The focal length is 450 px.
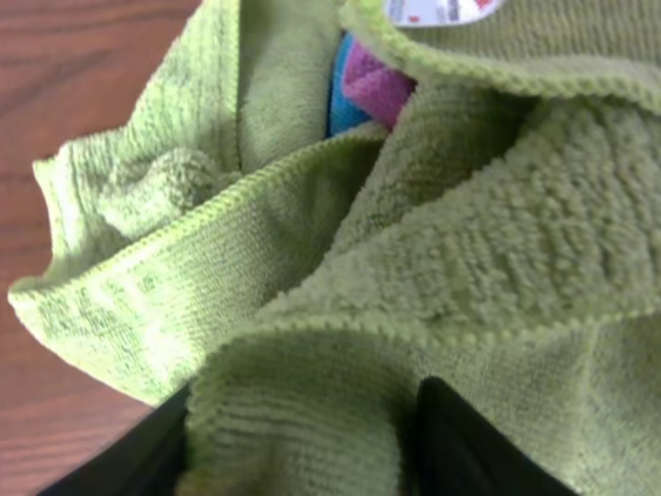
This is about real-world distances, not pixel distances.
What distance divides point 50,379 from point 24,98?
0.447ft

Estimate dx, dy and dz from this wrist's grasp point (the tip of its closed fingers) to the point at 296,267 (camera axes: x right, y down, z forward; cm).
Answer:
(-0.7, -2.9, 3.1)

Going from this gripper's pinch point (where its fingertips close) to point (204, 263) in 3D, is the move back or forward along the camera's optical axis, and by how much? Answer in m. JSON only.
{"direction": "forward", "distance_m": 0.023}

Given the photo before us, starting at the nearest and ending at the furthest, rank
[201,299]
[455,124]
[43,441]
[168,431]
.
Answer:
[168,431], [455,124], [201,299], [43,441]

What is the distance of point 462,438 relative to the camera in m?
0.07

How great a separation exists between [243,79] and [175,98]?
0.082 feet

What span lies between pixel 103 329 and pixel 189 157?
0.06 meters

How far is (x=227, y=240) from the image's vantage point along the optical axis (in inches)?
4.64

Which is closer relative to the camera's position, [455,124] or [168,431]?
[168,431]

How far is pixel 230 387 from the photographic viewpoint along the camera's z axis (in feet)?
0.23

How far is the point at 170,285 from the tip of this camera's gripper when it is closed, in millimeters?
53

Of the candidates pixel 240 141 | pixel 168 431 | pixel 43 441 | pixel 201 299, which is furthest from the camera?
pixel 43 441

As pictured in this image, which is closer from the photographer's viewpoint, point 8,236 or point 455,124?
point 455,124

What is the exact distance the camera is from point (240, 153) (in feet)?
0.48

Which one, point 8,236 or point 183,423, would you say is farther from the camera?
point 8,236

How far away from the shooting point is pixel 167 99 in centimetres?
15.7

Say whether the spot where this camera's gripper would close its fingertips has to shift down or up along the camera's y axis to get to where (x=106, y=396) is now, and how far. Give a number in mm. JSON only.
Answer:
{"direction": "down", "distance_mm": 33}

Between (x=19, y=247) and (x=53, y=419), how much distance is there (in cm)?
8.2

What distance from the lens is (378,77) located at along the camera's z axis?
125mm

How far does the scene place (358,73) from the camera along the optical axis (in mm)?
133

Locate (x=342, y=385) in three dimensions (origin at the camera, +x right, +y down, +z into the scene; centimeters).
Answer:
(0.2, 2.3, 7.5)

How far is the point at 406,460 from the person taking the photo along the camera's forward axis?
81mm

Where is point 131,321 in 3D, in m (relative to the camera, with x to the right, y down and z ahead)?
(-0.057, 0.021, 0.126)

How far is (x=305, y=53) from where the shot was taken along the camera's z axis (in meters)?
0.17

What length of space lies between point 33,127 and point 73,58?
0.04 m

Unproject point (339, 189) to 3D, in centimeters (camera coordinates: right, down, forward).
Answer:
(0.3, -1.7, 13.0)
